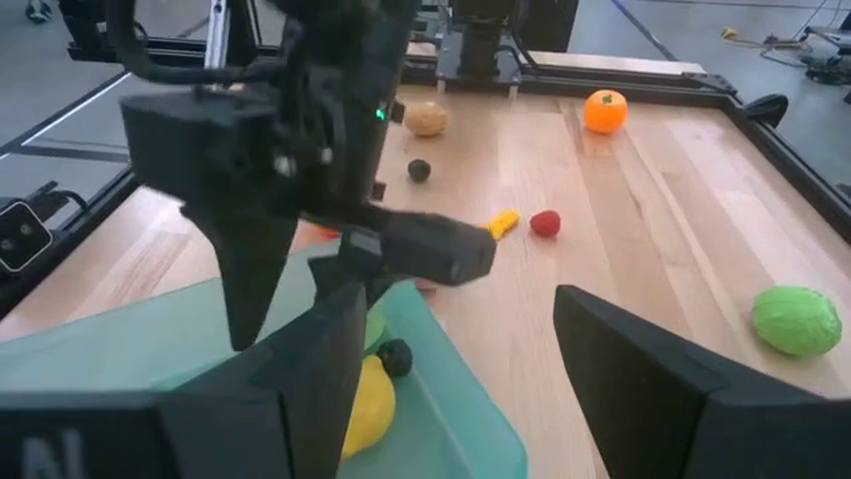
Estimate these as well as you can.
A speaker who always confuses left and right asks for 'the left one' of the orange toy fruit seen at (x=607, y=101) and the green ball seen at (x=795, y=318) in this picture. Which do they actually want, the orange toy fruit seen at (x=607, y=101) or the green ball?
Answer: the green ball
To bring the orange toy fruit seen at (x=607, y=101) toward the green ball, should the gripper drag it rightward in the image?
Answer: yes
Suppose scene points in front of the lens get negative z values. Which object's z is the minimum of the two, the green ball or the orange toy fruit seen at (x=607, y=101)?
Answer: the orange toy fruit
